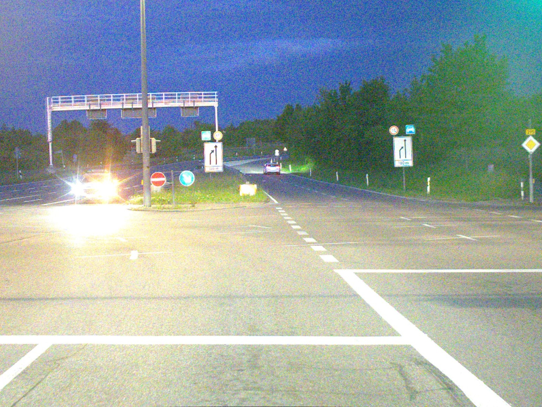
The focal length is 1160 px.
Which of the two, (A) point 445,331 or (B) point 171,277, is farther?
(B) point 171,277

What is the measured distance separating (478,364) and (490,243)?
16467 mm

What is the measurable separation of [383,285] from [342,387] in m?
7.52

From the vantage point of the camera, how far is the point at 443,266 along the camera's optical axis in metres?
19.1

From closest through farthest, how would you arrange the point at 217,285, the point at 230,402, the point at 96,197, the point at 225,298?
the point at 230,402
the point at 225,298
the point at 217,285
the point at 96,197

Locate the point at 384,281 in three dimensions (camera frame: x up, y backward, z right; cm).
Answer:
(-111, -1661, 162)

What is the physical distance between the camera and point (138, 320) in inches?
483

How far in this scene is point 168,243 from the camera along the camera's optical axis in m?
25.7

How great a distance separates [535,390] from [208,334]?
12.3ft

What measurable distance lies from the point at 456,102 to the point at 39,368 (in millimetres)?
67917

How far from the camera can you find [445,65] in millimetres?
77518

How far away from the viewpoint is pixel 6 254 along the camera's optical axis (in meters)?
21.9

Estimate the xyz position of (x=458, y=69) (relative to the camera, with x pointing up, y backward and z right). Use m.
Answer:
(8.63, -75.21, 12.11)

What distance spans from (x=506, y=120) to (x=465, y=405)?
67.2 metres

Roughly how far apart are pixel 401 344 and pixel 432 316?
225cm

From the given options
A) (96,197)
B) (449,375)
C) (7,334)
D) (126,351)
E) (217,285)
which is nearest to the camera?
(449,375)

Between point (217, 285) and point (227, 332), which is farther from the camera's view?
point (217, 285)

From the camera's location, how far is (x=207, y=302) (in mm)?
14019

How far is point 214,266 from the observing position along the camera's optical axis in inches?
750

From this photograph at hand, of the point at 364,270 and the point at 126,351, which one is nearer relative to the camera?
the point at 126,351

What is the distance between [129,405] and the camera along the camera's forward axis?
7.62m

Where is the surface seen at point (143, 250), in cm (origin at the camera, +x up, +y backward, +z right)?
(-94, -2333, -256)

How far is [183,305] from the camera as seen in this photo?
13744 millimetres
